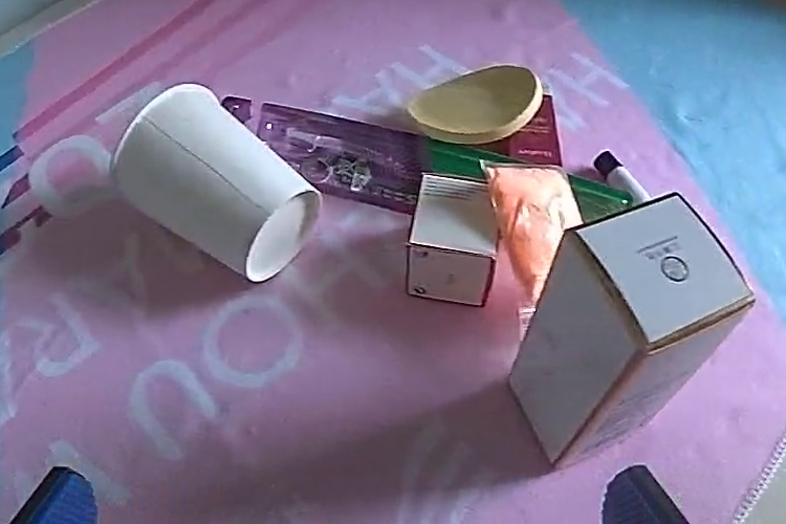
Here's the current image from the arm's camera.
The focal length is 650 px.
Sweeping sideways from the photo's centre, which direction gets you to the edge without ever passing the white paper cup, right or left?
right
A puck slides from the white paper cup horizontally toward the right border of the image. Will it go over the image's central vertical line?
yes
